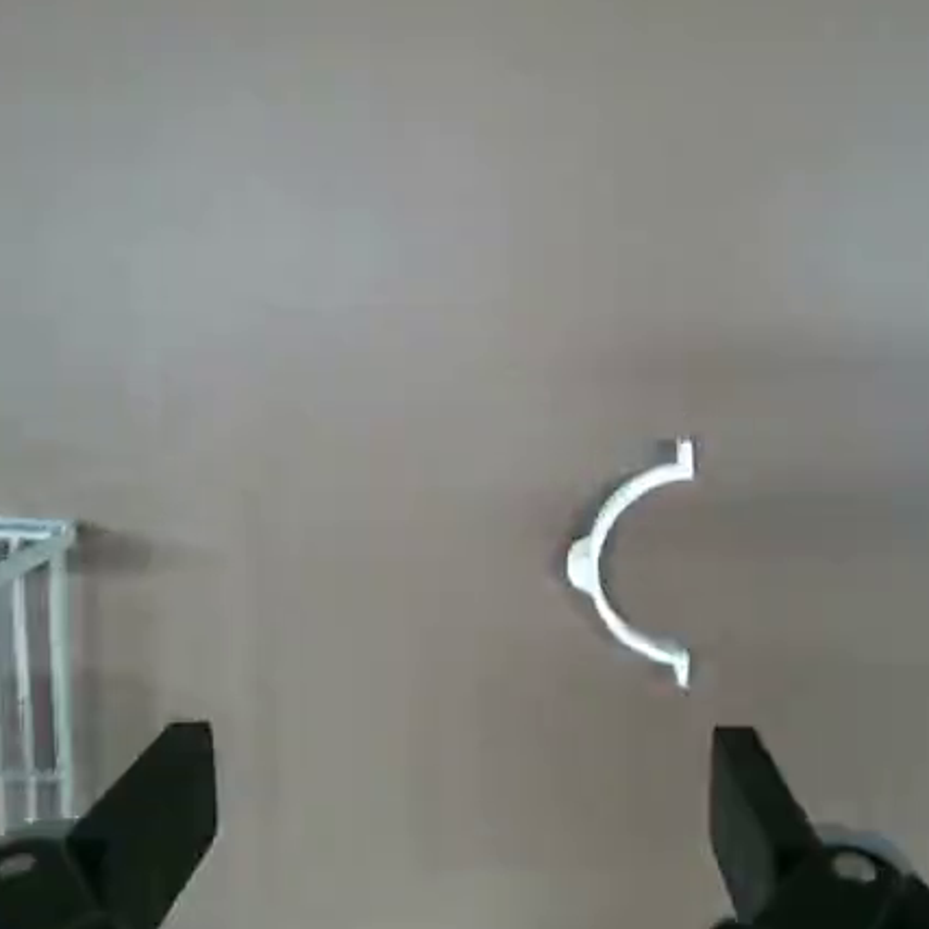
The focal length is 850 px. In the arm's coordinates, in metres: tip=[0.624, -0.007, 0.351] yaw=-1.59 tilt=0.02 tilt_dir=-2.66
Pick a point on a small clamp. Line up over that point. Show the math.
Small clamp: pixel (586, 564)
Where the gripper would land: (503, 464)
Offset right in the image ≈ 0.049 m
Offset up in the image ≈ -0.061 m
Image right, in the arm's axes = (cos(yaw), sin(yaw)) = (cos(-1.59), sin(-1.59)) = (-0.019, -1.000)
Image up, in the arm's axes = (-sin(yaw), cos(yaw)) = (1.000, -0.019)
Move = offset right * image right + offset up * image up = 0.049 * (-0.019, -1.000) + (-0.061) * (1.000, -0.019) = (-0.062, -0.048) m
Goal = tip + move = (0.624, -0.007) + (-0.062, -0.048) = (0.562, -0.055) m
Length of the move = sqrt((-0.062)^2 + (-0.048)^2) = 0.078 m
Lined up to begin with (within 0.02 m)? 0.078 >= 0.02, so no
